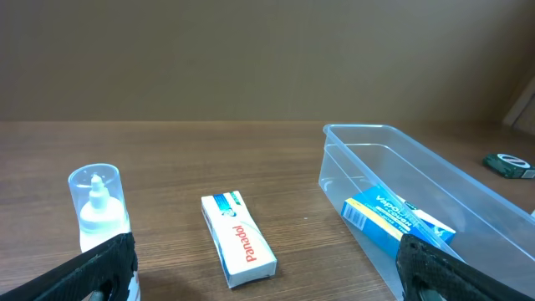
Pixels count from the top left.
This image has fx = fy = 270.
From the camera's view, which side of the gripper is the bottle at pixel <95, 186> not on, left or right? right
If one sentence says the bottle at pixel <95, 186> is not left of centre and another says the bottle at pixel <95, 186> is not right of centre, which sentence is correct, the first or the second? the second
